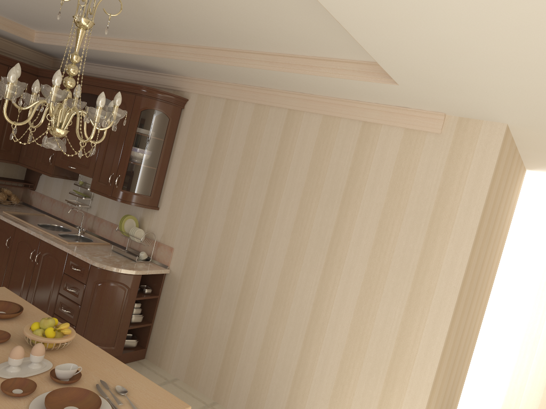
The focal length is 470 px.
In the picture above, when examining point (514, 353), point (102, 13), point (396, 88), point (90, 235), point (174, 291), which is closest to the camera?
point (396, 88)

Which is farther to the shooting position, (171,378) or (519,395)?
(519,395)

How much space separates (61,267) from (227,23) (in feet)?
8.26

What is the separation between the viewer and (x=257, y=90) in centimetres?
377

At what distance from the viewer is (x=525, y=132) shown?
2942 mm

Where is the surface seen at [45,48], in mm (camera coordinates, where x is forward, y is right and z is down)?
(4691, -2256, -1547)

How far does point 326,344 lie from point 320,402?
0.40 meters

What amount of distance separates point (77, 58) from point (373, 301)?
89.6 inches

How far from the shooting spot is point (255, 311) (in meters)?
3.63

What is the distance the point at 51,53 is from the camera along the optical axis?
4909mm

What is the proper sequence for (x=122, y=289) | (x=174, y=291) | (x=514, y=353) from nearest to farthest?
1. (x=122, y=289)
2. (x=174, y=291)
3. (x=514, y=353)

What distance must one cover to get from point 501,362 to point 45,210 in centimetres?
512

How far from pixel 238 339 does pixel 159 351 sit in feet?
2.78

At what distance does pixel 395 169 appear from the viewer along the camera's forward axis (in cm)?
316

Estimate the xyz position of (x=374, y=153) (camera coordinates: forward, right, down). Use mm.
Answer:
(3244, 697, -349)

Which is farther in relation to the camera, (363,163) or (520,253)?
(520,253)

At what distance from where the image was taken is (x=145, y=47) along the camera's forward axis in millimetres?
3660

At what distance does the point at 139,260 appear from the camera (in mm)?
4116

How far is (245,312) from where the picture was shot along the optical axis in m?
3.67

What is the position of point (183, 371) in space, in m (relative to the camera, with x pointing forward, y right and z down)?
(3.94, -0.74, 1.39)

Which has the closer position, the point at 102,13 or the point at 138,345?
the point at 102,13

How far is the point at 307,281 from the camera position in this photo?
342 cm

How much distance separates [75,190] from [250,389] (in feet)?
8.41
